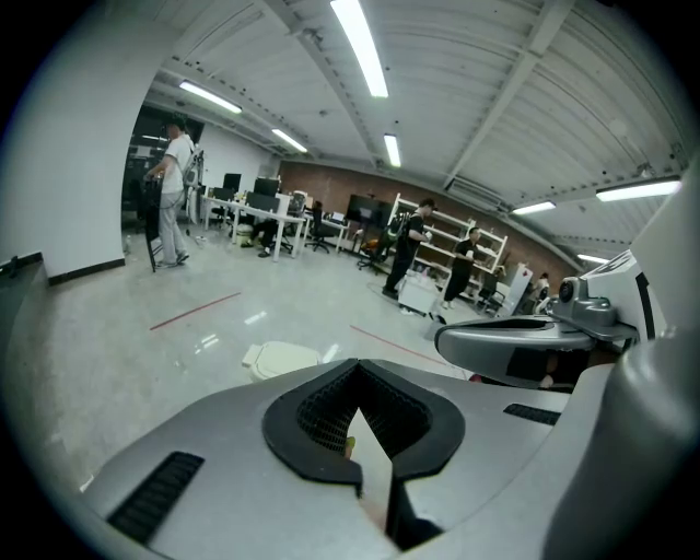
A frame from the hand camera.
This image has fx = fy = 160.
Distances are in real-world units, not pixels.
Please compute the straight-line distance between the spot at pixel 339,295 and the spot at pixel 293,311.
0.64 m
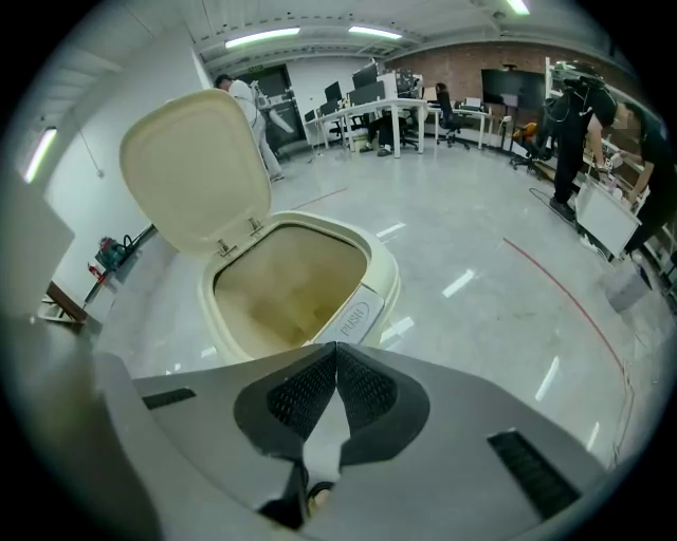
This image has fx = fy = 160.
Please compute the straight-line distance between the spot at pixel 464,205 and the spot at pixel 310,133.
4.24 m
